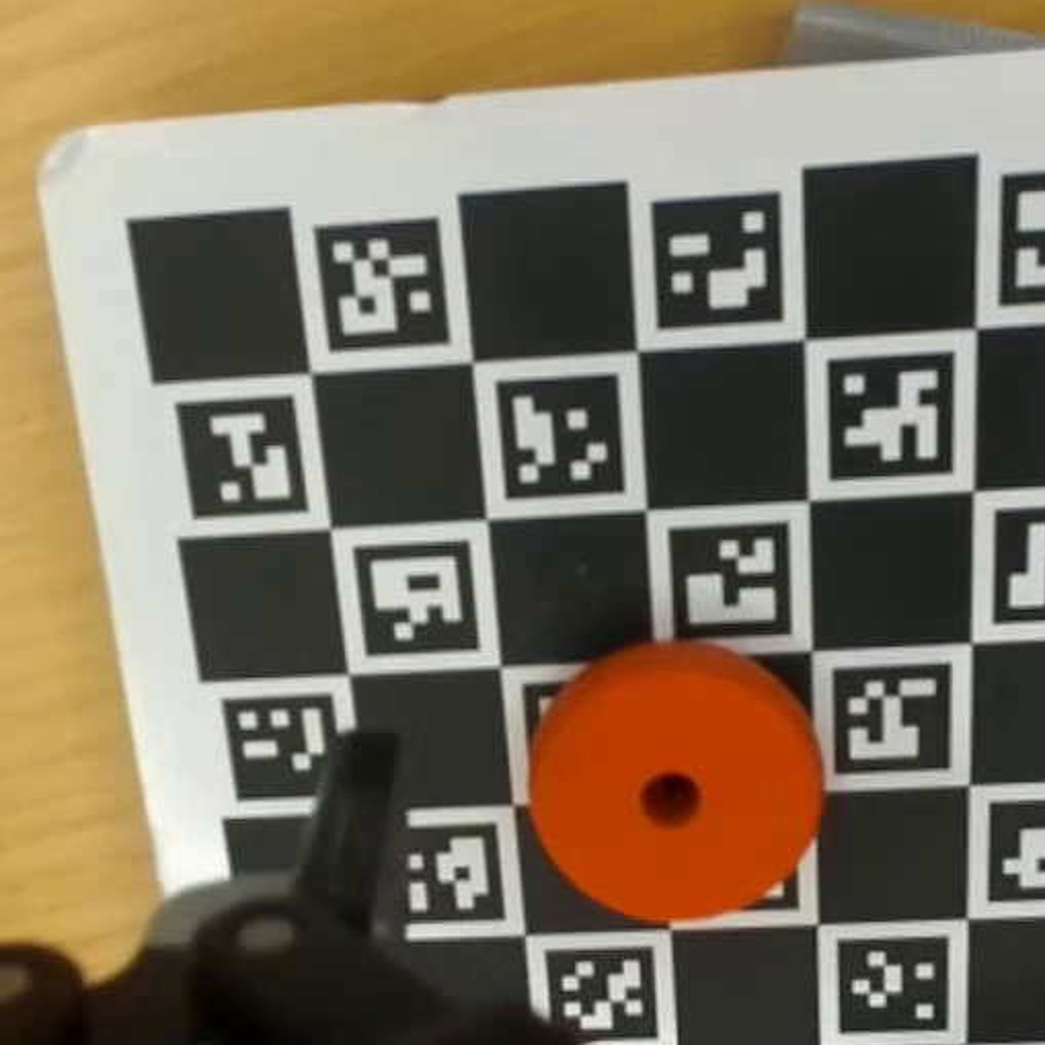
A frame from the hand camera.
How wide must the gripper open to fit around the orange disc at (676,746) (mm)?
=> 37 mm
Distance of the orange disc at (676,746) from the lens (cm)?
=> 18.8 cm
